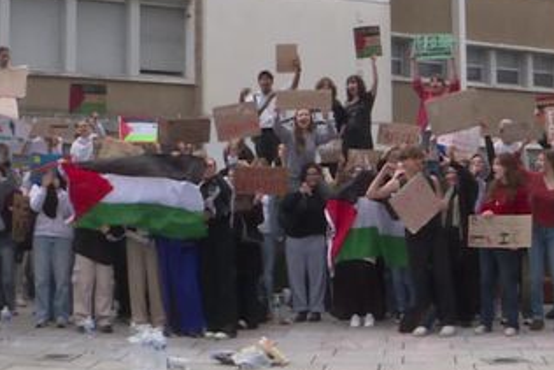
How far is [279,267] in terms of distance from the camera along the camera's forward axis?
1389 centimetres

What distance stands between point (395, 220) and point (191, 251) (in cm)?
244

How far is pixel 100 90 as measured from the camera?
17271 millimetres

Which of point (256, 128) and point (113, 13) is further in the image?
point (113, 13)

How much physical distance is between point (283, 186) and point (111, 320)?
2.51 m

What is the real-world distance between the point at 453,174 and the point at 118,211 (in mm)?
3806

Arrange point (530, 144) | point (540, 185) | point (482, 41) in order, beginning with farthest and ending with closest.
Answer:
point (482, 41)
point (530, 144)
point (540, 185)

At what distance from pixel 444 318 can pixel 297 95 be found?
127 inches

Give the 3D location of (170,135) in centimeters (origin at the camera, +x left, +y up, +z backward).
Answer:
(125, 58, -1230)

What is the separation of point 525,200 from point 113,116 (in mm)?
15893

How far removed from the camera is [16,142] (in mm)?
14098

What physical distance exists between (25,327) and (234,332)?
254cm

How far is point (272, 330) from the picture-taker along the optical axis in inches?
481

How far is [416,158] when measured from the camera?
38.0ft

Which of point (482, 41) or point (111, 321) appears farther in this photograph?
point (482, 41)

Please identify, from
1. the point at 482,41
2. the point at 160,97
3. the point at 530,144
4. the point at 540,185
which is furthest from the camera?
the point at 482,41

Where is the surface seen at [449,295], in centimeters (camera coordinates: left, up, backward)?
(-193, -124, -1168)

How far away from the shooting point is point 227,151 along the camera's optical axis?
13.2 m

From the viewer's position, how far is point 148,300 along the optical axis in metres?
11.9

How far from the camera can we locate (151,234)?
11569 millimetres

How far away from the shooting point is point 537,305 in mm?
11687

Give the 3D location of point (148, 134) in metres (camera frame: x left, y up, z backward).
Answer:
(1.99, 0.78, -16.05)

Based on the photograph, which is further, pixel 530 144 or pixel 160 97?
pixel 160 97
